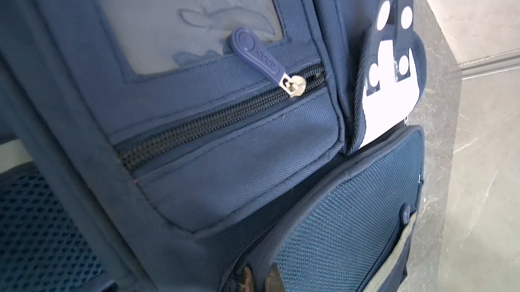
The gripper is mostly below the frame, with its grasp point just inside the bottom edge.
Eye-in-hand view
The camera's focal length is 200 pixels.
need the TCP aimed at the bag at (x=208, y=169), camera frame up or down? Tell me briefly.
Up, toward the bag.
From the tips of the fingers, how far forward along the approach axis is the bag (cm)? Tell me briefly.
About 2.6 centimetres.
The gripper must shift which way to line up with the bag, left or right? Tell me briefly.
Left for the bag.
